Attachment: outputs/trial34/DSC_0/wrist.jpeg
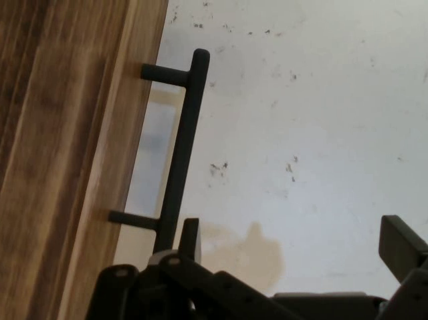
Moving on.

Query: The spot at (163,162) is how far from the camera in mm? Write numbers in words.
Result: four hundred two millimetres
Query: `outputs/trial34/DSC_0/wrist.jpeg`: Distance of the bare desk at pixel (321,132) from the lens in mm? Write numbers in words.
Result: four hundred five millimetres
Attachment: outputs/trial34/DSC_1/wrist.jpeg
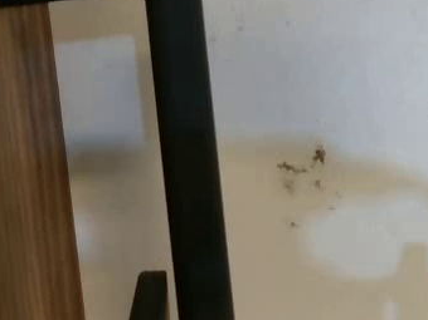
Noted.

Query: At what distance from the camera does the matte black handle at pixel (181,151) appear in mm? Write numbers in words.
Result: two hundred millimetres
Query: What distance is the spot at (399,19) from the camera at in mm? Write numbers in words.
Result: two hundred sixty millimetres
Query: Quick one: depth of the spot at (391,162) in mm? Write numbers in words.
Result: two hundred sixty-two millimetres
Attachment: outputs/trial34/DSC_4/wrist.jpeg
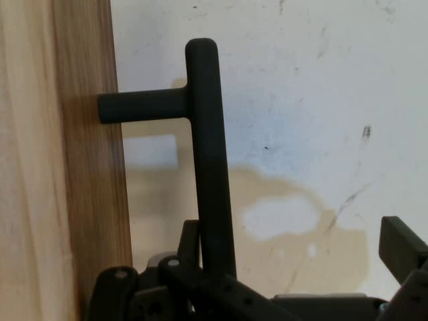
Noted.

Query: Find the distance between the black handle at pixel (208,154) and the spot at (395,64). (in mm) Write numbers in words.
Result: one hundred fifty-two millimetres
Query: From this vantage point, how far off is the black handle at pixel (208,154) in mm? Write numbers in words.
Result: one hundred seventy-five millimetres
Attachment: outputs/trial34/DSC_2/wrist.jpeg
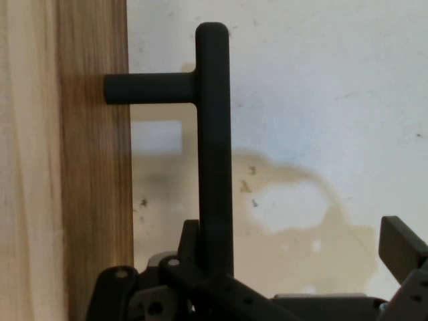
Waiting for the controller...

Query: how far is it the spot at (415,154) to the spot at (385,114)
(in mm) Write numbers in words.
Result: thirty millimetres
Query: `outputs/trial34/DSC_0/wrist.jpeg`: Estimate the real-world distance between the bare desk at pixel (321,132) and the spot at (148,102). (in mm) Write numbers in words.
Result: one hundred seventy-seven millimetres
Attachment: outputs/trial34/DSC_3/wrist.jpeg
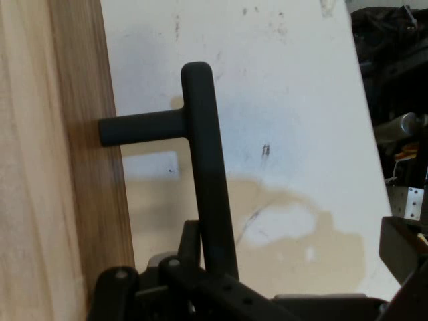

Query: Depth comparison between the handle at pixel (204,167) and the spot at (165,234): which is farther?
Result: the spot at (165,234)
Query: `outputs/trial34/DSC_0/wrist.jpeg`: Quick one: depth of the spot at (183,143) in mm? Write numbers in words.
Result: three hundred thirty-eight millimetres
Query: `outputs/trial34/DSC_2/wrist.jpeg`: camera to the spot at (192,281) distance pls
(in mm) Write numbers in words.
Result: one hundred seventeen millimetres
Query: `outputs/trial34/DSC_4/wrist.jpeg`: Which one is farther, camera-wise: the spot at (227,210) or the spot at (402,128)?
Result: the spot at (402,128)
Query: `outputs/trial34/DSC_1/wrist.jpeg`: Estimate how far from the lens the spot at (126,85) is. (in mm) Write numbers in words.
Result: two hundred sixty-nine millimetres
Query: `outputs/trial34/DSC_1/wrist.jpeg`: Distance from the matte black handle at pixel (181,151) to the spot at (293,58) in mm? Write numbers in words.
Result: eighty millimetres
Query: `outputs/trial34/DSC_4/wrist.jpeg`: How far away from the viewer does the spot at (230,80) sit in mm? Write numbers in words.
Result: two hundred fifty-two millimetres
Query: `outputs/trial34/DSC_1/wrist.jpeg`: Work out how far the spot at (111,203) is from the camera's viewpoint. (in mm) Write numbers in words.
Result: two hundred seventy-one millimetres
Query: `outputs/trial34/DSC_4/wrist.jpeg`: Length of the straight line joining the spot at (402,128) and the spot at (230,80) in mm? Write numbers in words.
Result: one hundred twelve millimetres
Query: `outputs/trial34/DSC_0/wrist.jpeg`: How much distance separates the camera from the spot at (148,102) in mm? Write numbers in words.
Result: four hundred eleven millimetres
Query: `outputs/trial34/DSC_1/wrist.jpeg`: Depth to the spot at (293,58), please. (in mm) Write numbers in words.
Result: two hundred sixty-three millimetres
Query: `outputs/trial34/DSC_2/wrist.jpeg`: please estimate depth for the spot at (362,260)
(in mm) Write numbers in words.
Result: two hundred forty-seven millimetres
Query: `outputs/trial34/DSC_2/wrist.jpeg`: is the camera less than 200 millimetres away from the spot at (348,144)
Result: no
